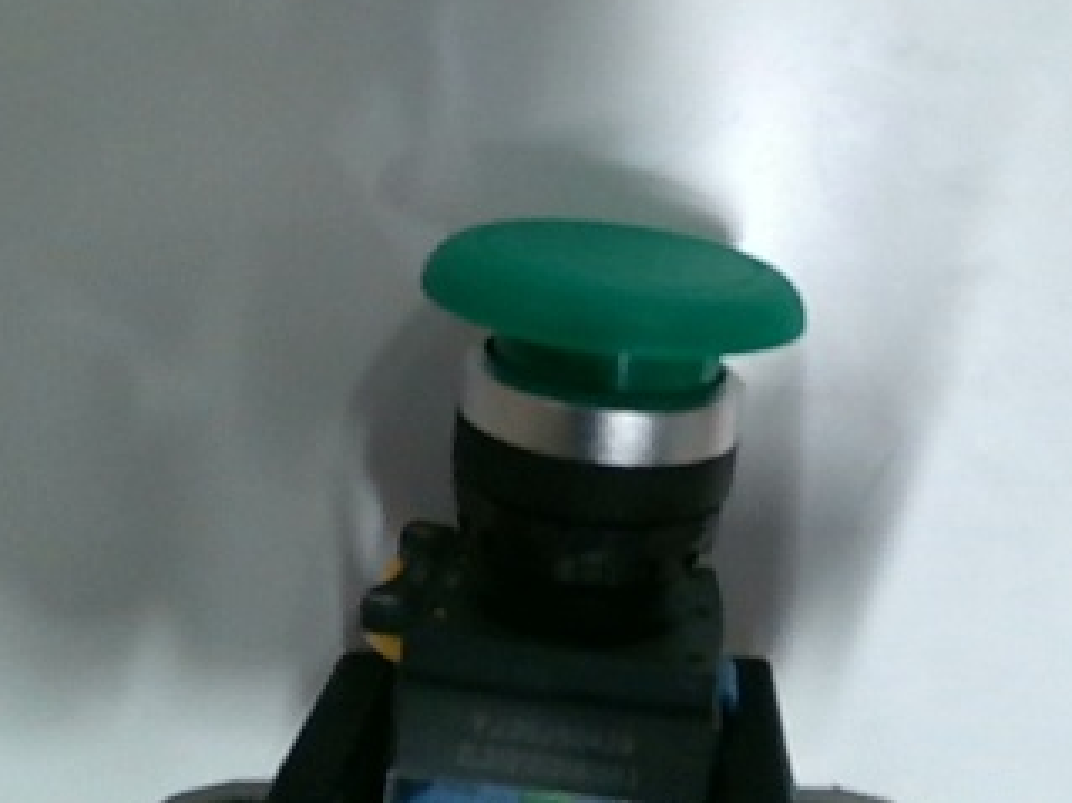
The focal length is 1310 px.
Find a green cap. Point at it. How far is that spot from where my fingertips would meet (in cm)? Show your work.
Where the fingertips would meet: at (561, 737), depth ≈ 16.4 cm
Green cap: at (606, 310), depth ≈ 12.2 cm
Ahead = object depth - fingertip depth = 12.2 - 16.4 = -4.2 cm
Right of the fingertips ≈ 0.7 cm
Down from the fingertips ≈ -5.5 cm
Distance = √(ahead² + right² + down²) = √((-4.2)² + 0.7² + (-5.5)²) = 7.0 cm
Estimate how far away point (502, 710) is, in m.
0.123
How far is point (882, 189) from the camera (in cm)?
17.5
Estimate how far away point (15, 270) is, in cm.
16.8
